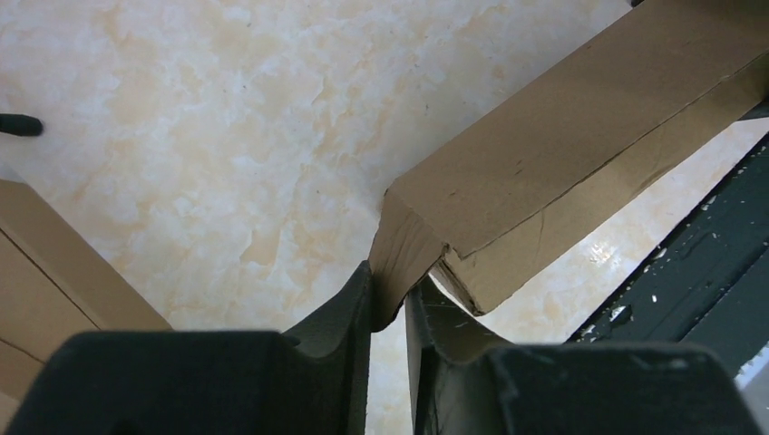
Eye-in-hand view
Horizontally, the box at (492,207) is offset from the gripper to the right.
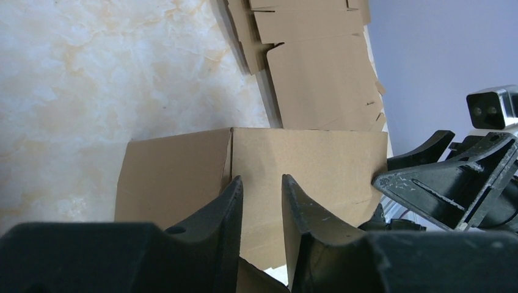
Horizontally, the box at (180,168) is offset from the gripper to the left.
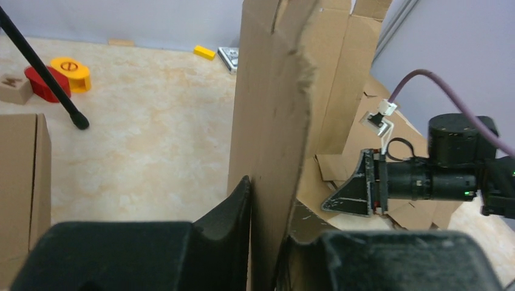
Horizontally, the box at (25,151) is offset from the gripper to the left.
